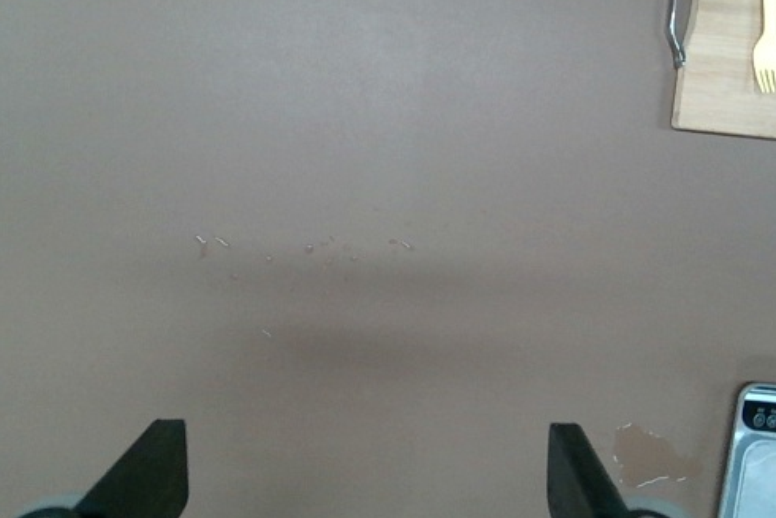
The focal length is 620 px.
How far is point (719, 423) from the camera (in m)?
0.652
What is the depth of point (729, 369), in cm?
64.6
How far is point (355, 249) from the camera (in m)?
0.614
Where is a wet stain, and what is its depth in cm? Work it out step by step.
Location: (648, 460)
Edge pixels: (642, 486), (664, 439)
Span in pixels = sqrt((664 - 642)^2 + (486 - 439)^2) = 52 px
Real span ≈ 5.7 cm
Distance from the camera = focal length * real span / span in pixels = 620 * 5.7 / 52 = 68.0 cm
